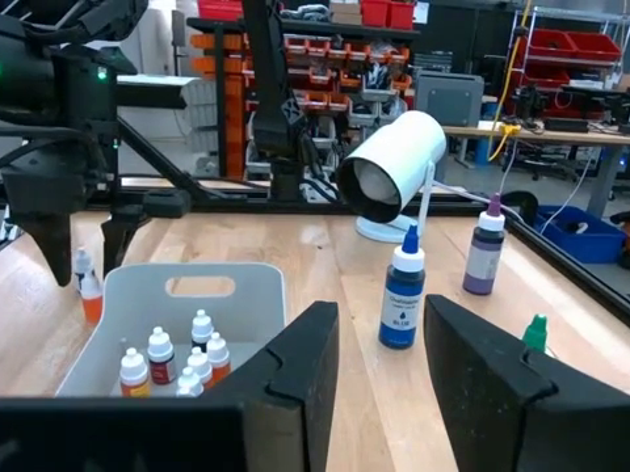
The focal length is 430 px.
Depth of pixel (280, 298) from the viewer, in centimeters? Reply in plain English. In this image, the depth of pixel (280, 298) is roughly 35.1 cm.
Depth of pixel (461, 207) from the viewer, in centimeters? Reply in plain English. From the lens, pixel (461, 207) is about 69.3 cm away.
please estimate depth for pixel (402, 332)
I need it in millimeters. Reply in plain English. From the lens, pixel (402, 332) is about 371 mm away.
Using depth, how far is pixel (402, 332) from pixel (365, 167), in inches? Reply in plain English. In the real scene, pixel (402, 332) and pixel (365, 167) are separated by 10.1 in, point to point.
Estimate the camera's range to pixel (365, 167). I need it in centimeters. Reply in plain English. From the viewpoint of this photo, pixel (365, 167) is 55.8 cm away.
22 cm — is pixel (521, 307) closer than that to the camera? No.
